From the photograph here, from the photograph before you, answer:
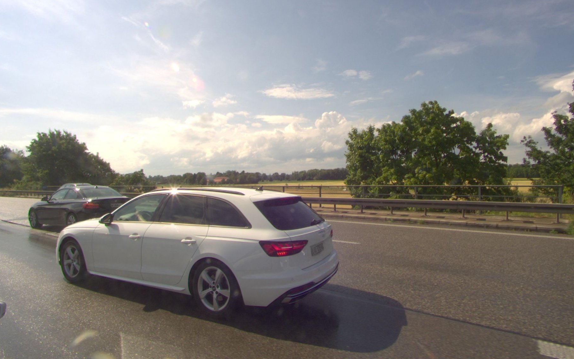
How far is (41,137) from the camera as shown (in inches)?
1708

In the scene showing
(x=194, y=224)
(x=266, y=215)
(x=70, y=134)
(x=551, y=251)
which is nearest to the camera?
(x=266, y=215)

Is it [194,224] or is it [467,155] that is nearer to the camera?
[194,224]

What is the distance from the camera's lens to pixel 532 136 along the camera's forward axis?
58.3ft

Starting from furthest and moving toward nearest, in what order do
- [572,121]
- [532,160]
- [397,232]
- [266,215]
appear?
[532,160]
[572,121]
[397,232]
[266,215]

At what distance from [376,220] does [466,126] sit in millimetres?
11898

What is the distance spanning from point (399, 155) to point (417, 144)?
242 centimetres

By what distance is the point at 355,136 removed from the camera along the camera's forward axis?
2177cm

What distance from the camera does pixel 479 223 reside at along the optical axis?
35.2ft

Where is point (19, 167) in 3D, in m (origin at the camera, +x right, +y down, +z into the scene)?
(-49.01, -2.05, 56.53)

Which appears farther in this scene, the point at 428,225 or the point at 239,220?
the point at 428,225

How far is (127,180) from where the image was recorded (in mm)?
44973

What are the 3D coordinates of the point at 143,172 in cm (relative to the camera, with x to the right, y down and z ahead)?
(-2135, -96, 4604)

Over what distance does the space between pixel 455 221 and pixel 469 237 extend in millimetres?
2909

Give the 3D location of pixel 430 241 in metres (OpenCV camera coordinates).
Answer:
(3.65, 1.51, 7.99)

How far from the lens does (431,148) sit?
18236 millimetres

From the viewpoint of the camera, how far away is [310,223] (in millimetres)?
3796

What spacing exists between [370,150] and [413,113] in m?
3.37

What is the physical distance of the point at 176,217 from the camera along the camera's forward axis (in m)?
4.08

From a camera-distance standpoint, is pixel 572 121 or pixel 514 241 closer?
pixel 514 241

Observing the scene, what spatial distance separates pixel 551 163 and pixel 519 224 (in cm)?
955

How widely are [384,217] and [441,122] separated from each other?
1037cm

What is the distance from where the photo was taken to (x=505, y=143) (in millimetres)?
18993
